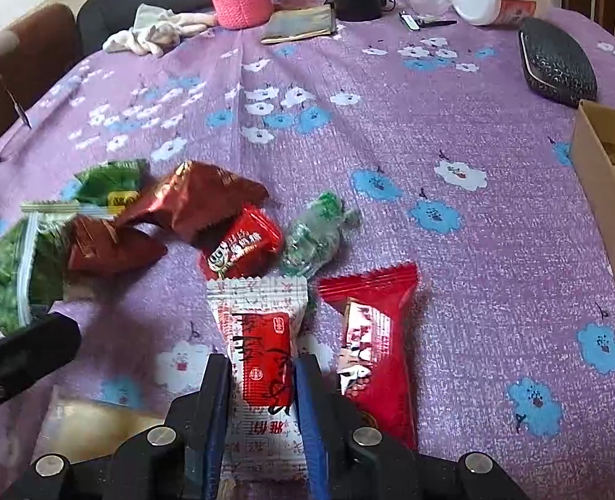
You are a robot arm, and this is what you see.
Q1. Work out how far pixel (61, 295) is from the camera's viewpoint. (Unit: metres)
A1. Pixel (61, 295) is at a depth of 0.121 metres.

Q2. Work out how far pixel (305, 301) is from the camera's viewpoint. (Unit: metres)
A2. Pixel (305, 301) is at a depth of 0.137 metres.

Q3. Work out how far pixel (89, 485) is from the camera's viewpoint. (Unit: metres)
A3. Pixel (89, 485) is at a depth of 0.058 metres.

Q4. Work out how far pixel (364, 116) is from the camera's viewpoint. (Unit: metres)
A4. Pixel (364, 116) is at a depth of 0.226 metres.

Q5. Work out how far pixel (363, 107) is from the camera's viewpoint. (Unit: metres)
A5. Pixel (363, 107) is at a depth of 0.235 metres.

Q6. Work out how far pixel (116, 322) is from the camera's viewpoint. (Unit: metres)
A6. Pixel (116, 322) is at a depth of 0.157 metres.

